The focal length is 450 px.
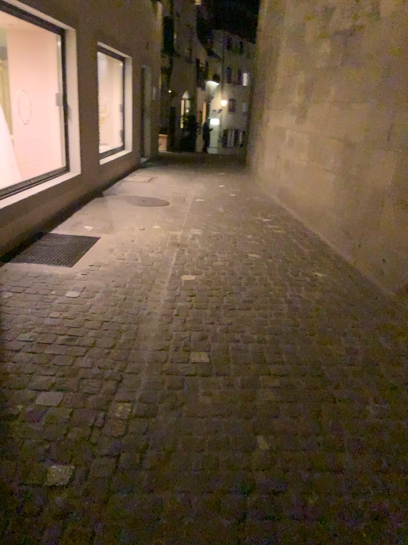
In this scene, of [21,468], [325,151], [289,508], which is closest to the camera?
[289,508]

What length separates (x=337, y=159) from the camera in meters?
4.60

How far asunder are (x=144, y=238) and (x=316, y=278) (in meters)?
1.80

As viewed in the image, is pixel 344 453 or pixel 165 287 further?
pixel 165 287

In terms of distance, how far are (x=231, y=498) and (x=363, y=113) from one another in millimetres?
3585

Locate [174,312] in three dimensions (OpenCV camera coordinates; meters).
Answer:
(-0.19, 0.31, 3.03)

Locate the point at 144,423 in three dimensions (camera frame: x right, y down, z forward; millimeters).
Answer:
(-261, 696, 2006)

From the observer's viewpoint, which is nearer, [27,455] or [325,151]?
[27,455]

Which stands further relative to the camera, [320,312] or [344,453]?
[320,312]

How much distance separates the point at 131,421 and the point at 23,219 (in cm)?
283

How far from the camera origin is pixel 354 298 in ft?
10.9

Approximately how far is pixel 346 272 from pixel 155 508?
2749 mm

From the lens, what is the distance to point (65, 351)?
250cm

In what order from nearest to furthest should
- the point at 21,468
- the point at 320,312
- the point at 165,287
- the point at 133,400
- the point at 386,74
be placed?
1. the point at 21,468
2. the point at 133,400
3. the point at 320,312
4. the point at 165,287
5. the point at 386,74

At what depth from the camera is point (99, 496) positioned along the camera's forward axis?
163 cm

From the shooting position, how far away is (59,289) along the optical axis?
328 cm

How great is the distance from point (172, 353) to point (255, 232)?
8.64 feet

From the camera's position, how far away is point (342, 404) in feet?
7.05

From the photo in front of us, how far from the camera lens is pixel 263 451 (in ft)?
6.08

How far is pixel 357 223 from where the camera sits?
4086 millimetres

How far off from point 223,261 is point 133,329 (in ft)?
4.73

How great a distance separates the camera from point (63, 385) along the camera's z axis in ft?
7.25

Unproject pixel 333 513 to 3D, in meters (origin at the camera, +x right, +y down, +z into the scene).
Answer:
(0.45, 0.85, 1.57)
